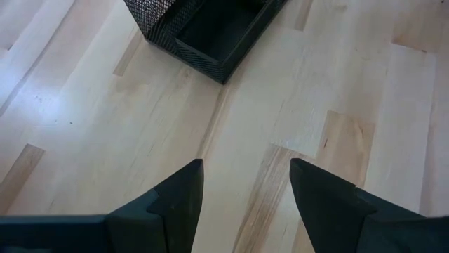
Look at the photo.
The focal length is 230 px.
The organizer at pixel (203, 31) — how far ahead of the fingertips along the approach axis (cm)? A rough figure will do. 17
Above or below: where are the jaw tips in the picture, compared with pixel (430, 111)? below
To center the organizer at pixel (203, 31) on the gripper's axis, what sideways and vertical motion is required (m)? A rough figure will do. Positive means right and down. -0.04, -0.07
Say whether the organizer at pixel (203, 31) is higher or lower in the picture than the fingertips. higher
